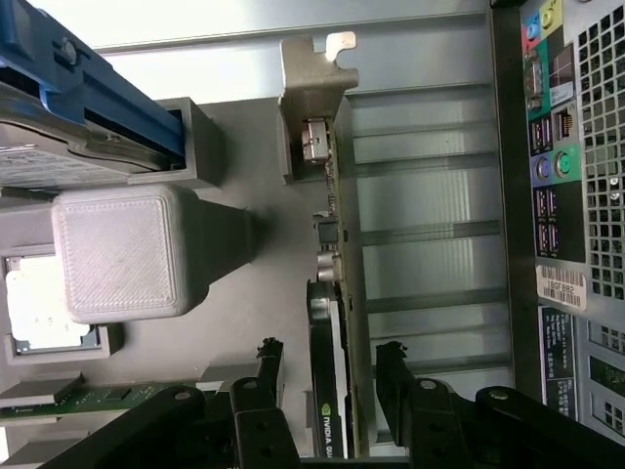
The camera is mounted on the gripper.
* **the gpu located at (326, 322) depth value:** 0.145 m
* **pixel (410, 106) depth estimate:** 0.218 m
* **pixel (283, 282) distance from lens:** 0.220 m
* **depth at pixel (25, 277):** 0.203 m
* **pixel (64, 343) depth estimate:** 0.206 m
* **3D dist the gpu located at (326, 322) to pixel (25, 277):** 0.169 m
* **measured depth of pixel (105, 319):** 0.080 m
